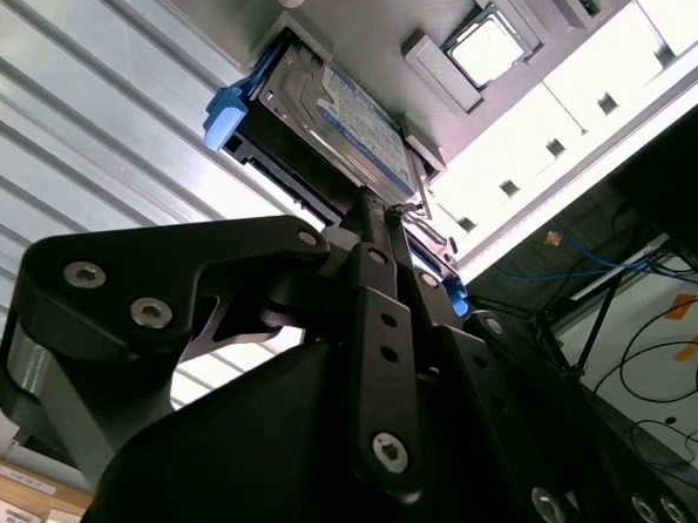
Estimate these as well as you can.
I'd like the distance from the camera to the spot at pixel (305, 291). about 4.3 in
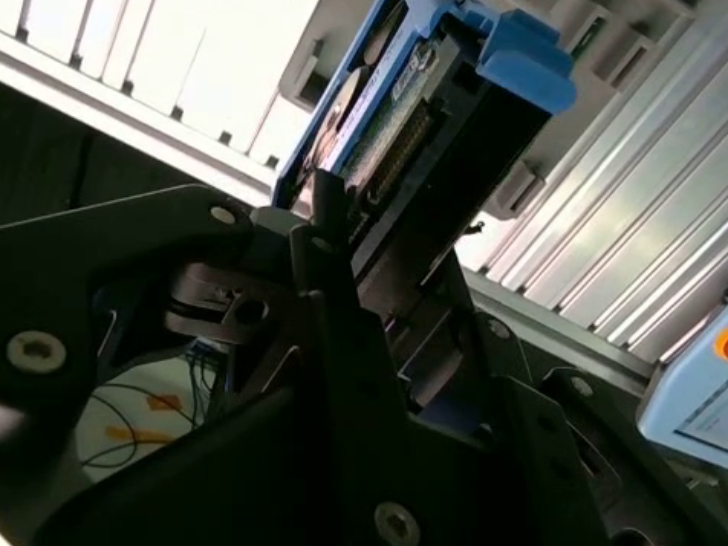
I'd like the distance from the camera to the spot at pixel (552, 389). about 4.9 in
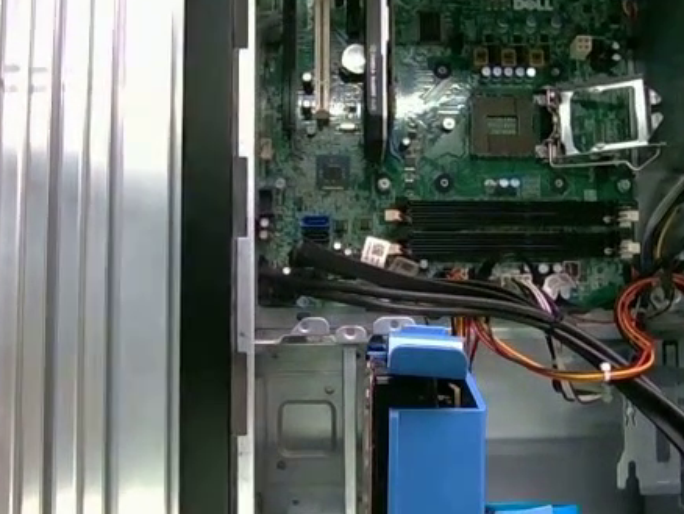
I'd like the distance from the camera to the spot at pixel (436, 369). about 4.9 in
